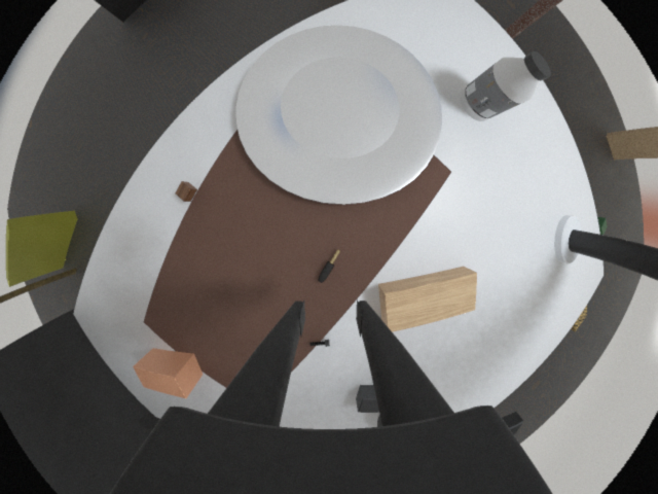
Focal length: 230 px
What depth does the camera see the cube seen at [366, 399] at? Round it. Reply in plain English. The cube seen at [366, 399] lies at roughly 27 cm from the camera.
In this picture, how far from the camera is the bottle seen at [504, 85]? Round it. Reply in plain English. The image puts the bottle seen at [504, 85] at a depth of 15 cm.
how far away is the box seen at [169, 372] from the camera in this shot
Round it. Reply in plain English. The image puts the box seen at [169, 372] at a depth of 24 cm.
